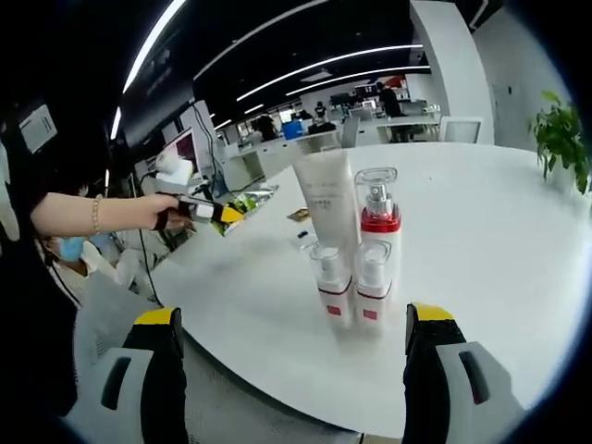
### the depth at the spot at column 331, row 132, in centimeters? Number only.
242.5

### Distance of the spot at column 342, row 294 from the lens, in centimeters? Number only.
16.8

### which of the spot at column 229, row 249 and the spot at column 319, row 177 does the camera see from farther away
spot at column 229, row 249

